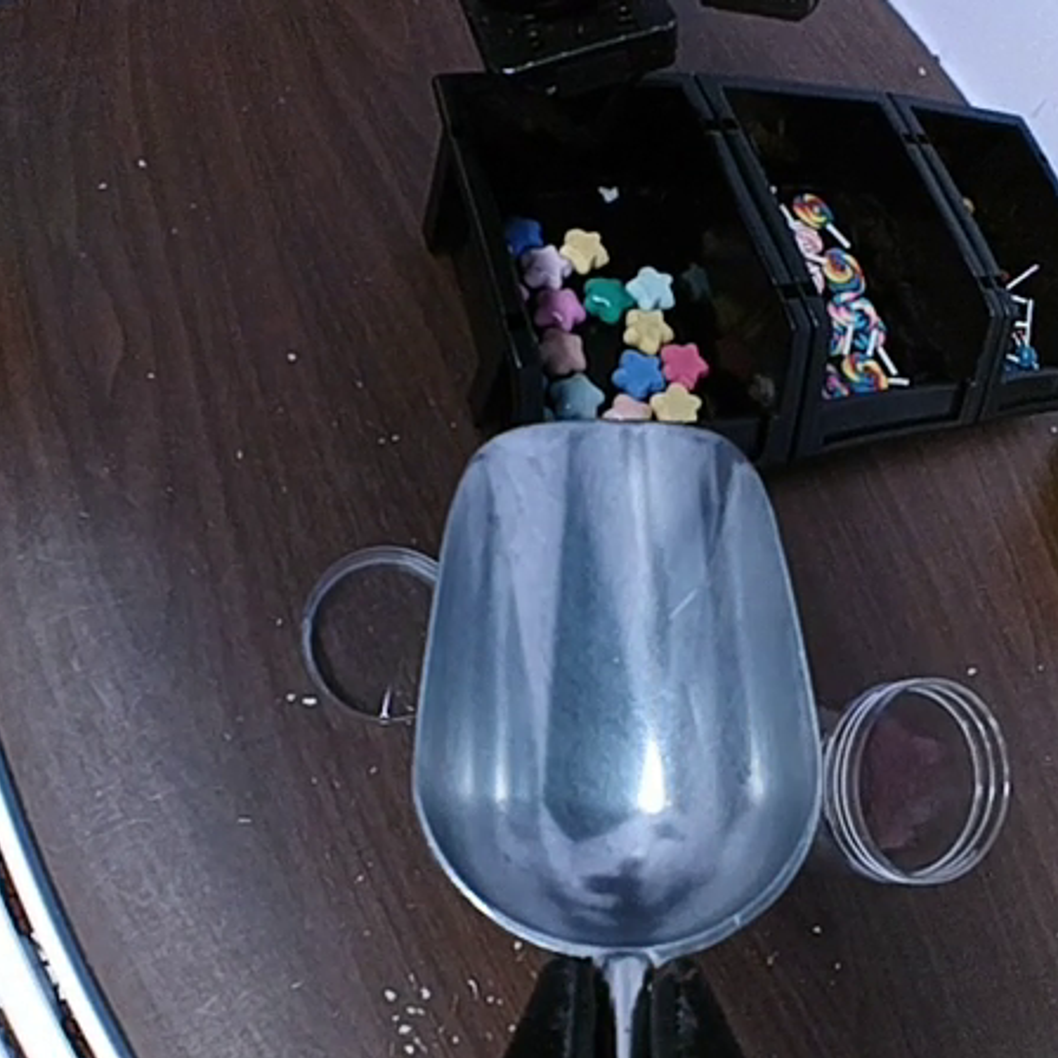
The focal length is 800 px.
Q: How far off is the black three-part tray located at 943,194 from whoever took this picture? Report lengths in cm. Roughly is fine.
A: about 35 cm
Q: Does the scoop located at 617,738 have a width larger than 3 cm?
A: yes
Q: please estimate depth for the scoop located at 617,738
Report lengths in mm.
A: about 124 mm
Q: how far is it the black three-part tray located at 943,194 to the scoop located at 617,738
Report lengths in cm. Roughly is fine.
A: about 35 cm
